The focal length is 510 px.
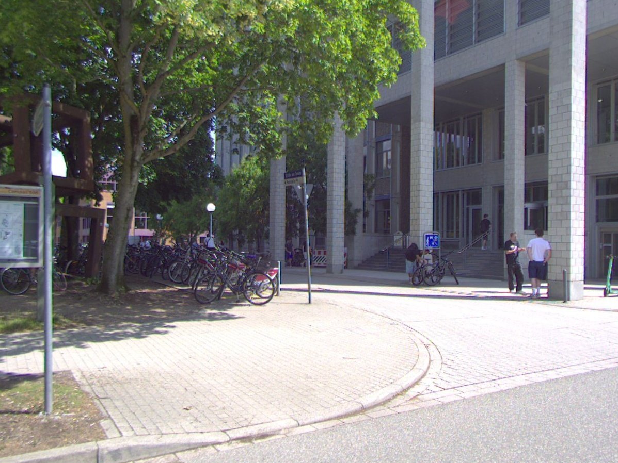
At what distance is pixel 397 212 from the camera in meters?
36.1

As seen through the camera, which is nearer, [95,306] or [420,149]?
[95,306]

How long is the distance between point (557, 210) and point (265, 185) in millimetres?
20848

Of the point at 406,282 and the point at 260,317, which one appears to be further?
the point at 406,282

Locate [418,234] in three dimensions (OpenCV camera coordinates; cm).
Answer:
(397, 12, 1859)

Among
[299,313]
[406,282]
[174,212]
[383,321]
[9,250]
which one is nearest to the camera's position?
[9,250]

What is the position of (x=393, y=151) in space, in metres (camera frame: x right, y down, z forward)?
(5.99, -5.44, 36.33)

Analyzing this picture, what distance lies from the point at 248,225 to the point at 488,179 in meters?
15.4

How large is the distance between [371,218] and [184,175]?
21.6m

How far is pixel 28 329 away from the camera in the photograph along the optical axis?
300 inches

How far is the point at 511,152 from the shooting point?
21.6 m

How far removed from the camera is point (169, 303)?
10371mm

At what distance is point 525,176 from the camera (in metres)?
27.0

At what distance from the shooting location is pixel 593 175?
24538mm

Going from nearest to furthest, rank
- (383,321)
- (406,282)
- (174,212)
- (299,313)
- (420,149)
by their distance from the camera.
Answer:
(383,321)
(299,313)
(406,282)
(420,149)
(174,212)

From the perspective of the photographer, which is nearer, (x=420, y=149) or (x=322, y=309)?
(x=322, y=309)

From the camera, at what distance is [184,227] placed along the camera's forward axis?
1993 inches

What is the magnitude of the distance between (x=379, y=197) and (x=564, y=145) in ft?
81.7

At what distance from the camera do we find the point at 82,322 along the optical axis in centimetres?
826

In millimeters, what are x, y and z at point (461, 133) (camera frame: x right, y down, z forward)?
(9175, -5677, 31112)

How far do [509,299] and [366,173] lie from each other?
20020 millimetres

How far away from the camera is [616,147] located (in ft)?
76.3

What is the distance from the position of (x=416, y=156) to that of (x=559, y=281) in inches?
274
